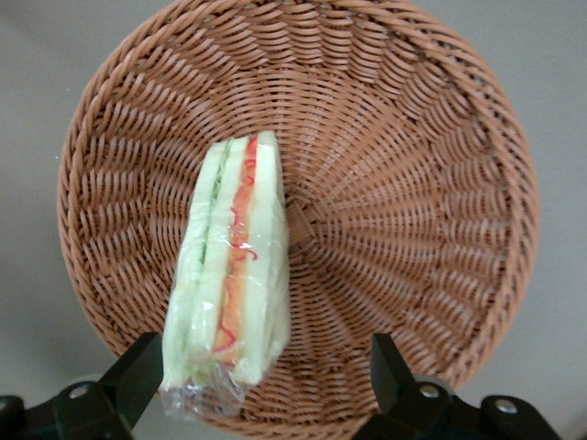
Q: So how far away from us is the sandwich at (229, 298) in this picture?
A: 17.1 cm
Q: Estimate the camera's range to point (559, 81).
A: 23.3 cm
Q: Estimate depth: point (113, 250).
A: 25.3 cm
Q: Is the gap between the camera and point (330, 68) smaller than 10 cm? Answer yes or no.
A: No
